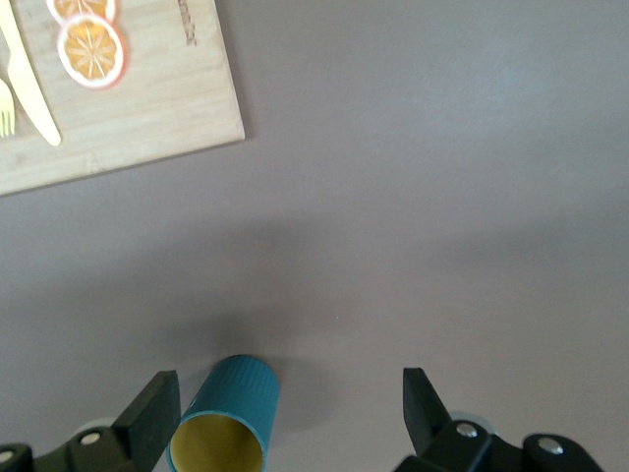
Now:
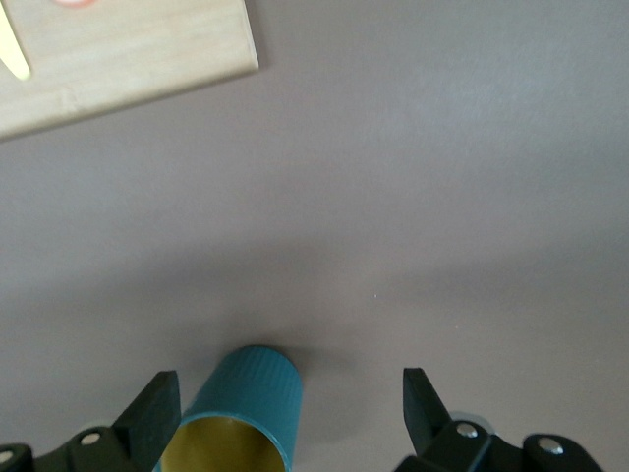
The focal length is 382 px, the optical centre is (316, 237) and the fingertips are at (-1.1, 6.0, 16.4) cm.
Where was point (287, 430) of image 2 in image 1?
[265, 423]
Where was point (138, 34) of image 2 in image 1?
[148, 113]
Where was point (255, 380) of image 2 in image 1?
[241, 384]
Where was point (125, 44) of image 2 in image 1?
[138, 120]
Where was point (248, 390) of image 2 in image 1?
[235, 393]
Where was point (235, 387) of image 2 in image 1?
[225, 391]
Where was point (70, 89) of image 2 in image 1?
[93, 154]
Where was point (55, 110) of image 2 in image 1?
[81, 169]
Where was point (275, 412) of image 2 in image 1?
[256, 409]
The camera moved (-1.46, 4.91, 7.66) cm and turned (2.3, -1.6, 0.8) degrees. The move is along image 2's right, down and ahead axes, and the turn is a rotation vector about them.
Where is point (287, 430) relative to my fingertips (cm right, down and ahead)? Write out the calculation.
Same point in image 1: (265, 423)
Lens distortion: small, but the point shifts too little to triangulate reliably
Depth ≈ 24.2 cm
Right of the camera = (x - centre x) * depth / focal length = (287 - 316) * 24.2 / 382 = -1.8 cm
Down from the camera = (y - centre y) * depth / focal length = (430 - 237) * 24.2 / 382 = 12.2 cm
Offset = (right, down, depth) - fingertips = (-1.8, 12.2, 24.2) - (-1.1, 6.0, 16.4) = (-0.7, 6.2, 7.8) cm
Would closing now pinch that exact spot? no
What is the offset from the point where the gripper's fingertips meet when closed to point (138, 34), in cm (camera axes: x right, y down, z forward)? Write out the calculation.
Same point in image 1: (148, 113)
Lens distortion: small
Corrected for the turn = (148, 113) rotated by (-2.3, 1.6, -0.8) degrees = (161, 133)
Shift in y = 133 - 34 = 99 px
Pixels from centre = 133 - 237 = -104 px
Depth = (focal length * move down - pixels from centre * move ahead) / shift = (382 * 4.91 - (-104) * 7.66) / 99 = (1875.62 - (-796.64)) / 99 = 2672.26 / 99 = 27.0 cm
Right of the camera ≈ -12.9 cm
Down from the camera ≈ -14.5 cm
Offset = (right, down, depth) - fingertips = (-12.9, -14.5, 27.0) - (-1.1, 6.0, 16.4) = (-11.8, -20.5, 10.6) cm
Would closing now pinch that exact spot? no
